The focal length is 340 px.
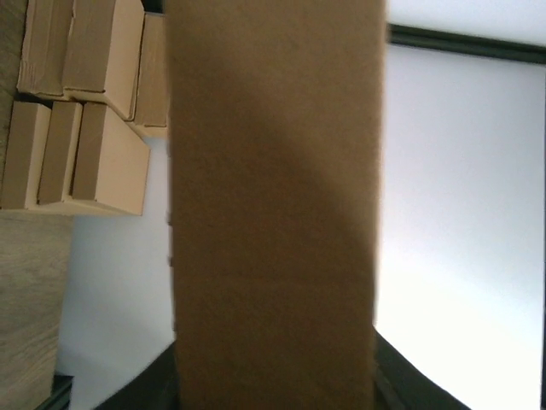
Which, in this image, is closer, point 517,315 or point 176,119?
point 176,119

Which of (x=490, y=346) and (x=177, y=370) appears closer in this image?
(x=177, y=370)

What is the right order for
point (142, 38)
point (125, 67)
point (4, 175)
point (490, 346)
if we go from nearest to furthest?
1. point (4, 175)
2. point (125, 67)
3. point (142, 38)
4. point (490, 346)

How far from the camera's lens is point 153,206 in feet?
2.11

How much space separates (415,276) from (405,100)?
0.35 meters

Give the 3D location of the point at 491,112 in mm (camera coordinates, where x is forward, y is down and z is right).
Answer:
(686, -198, 447)

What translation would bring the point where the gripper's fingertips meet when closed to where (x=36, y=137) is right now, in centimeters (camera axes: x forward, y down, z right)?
(31.4, -12.1, -29.8)

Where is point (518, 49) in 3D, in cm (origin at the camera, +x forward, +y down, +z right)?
(68.2, -32.6, 49.9)

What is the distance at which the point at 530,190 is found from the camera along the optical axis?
0.69 meters

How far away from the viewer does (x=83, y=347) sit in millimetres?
620

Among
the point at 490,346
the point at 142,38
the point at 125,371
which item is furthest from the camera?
the point at 490,346

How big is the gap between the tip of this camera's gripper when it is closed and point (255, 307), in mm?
43

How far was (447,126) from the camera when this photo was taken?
2.227 feet

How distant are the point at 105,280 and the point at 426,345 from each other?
64.0 centimetres

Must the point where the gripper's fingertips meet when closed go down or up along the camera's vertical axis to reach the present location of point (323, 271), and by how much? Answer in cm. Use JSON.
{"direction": "up", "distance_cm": 2.4}

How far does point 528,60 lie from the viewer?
2.239 feet

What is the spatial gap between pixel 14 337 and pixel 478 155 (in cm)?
85.4

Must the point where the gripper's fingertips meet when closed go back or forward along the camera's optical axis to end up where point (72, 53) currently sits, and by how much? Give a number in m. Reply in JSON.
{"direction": "forward", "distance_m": 0.325}

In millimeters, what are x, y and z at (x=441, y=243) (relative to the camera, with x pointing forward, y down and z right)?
(670, 70, 333)

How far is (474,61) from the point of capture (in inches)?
27.05

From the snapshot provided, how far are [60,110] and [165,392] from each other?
48.5 centimetres

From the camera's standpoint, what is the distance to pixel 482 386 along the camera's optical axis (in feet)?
2.18

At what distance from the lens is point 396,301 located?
660 millimetres

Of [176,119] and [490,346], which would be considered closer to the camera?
[176,119]

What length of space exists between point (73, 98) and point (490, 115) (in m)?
0.75

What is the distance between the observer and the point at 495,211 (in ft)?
2.23
